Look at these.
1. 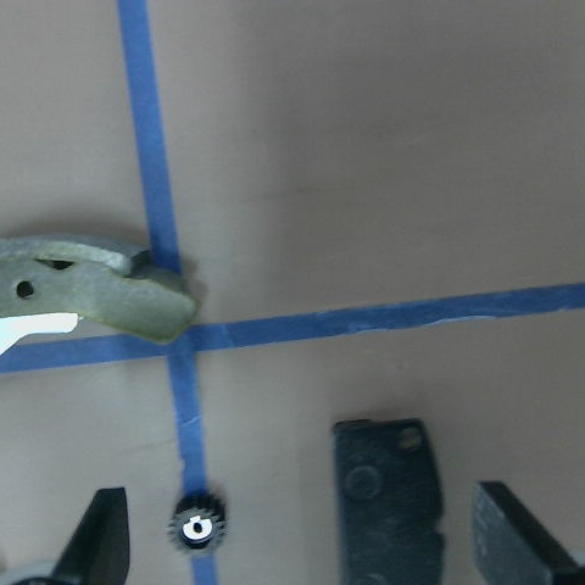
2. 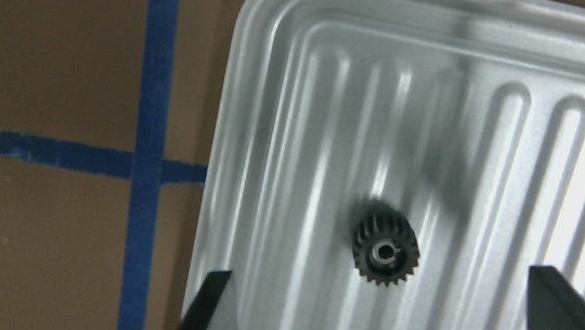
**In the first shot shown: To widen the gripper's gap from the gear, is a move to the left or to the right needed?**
right

